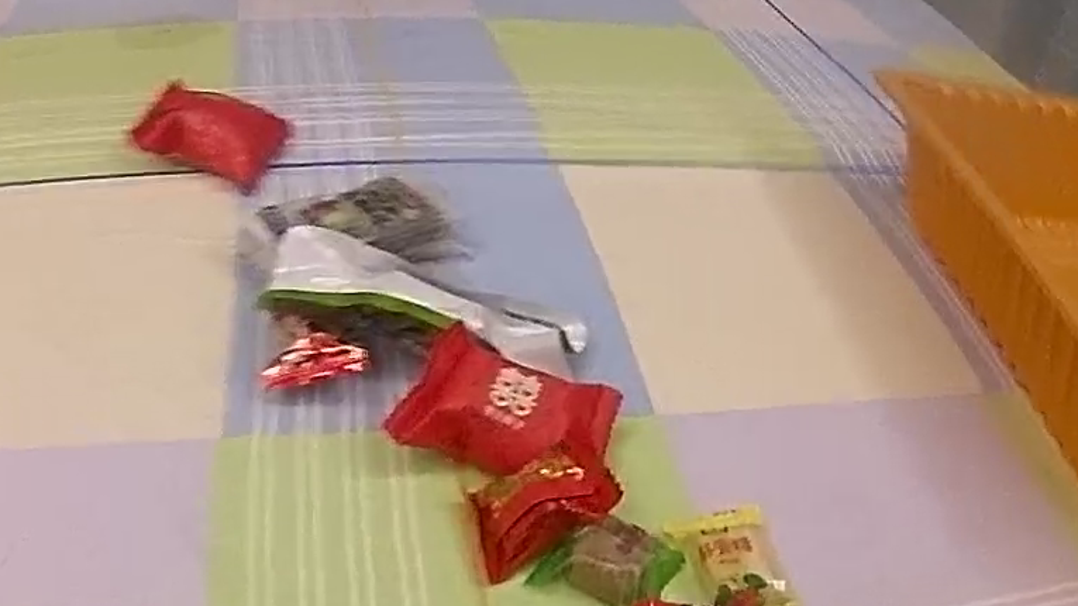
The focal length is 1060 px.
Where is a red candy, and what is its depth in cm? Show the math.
Position in the image: (481, 410)
Endpoints: (417, 379), (605, 455)
Span in the image = √((605 - 417)² + (455 - 379)²) = 203 px
Actual span ≈ 6.3 cm
Distance = focal length × actual span / span in the image = 1060 × 6.3 / 203 = 32.9 cm
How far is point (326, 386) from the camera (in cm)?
36.0
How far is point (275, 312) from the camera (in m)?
0.351
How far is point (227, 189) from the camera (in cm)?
44.4
